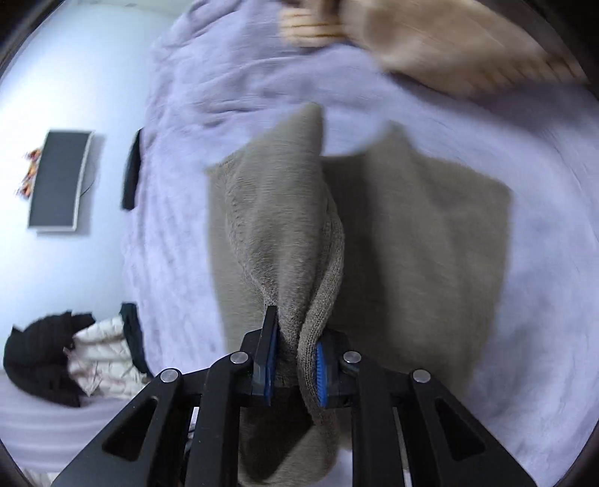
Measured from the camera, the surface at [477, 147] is 0.11 m away.
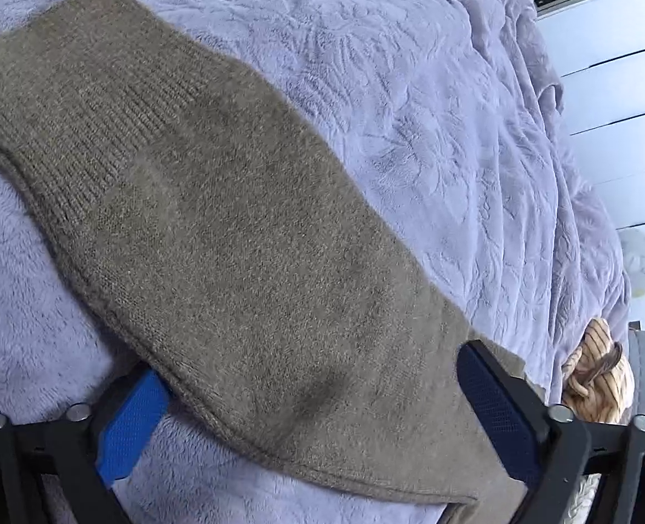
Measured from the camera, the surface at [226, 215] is 0.09 m away.
